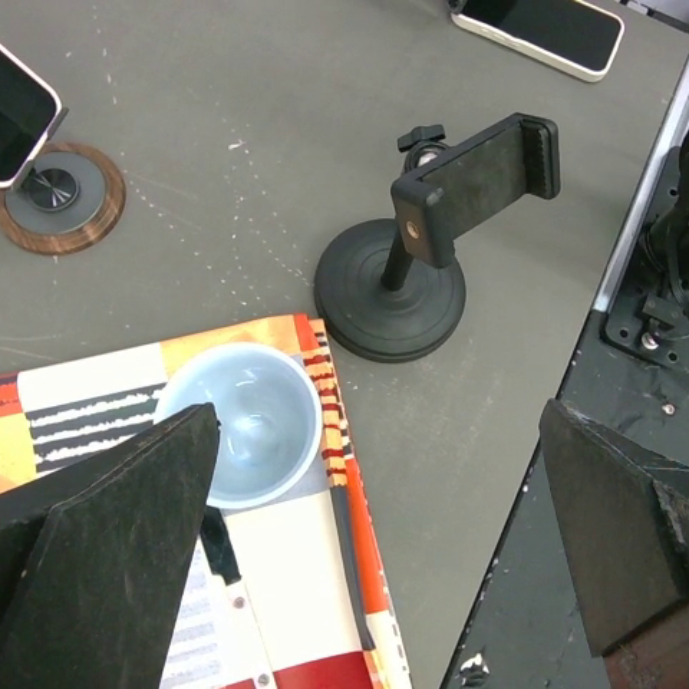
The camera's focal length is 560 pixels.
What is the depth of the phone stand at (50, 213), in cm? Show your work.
True span ≈ 9.1 cm
Opposite edges: (18, 243), (109, 160)
Span in pixels = √((109 − 18)² + (243 − 160)²) = 123 px
Distance = focal length × true span / span in pixels = 560 × 9.1 / 123 = 41.4 cm
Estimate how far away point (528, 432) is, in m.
0.40
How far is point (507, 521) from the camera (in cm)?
38.5
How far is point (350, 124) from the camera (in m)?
0.47
